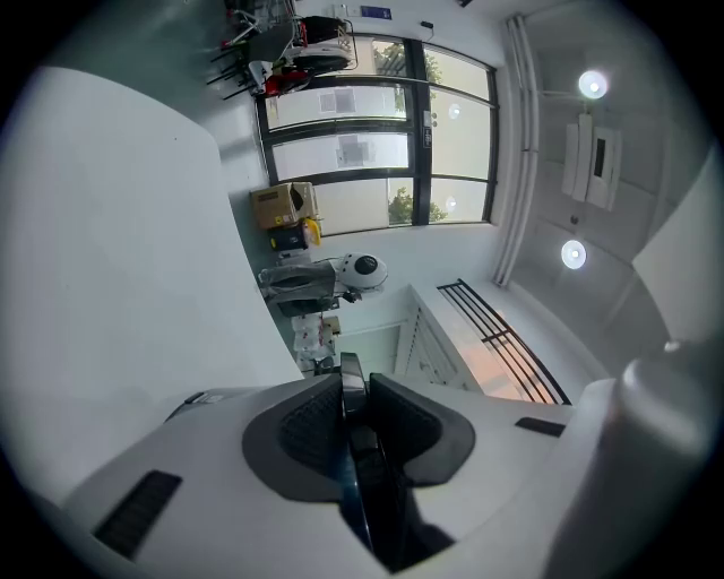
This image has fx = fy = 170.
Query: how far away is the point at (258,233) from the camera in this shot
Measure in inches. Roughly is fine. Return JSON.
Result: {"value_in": 76}
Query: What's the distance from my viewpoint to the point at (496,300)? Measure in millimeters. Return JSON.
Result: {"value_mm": 3246}
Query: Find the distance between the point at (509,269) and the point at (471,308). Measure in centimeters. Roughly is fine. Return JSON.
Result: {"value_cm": 161}
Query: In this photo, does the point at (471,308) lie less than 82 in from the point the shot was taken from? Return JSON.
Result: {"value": false}
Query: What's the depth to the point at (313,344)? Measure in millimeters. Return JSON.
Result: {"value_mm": 2760}
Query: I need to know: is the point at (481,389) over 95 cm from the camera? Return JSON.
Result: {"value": true}
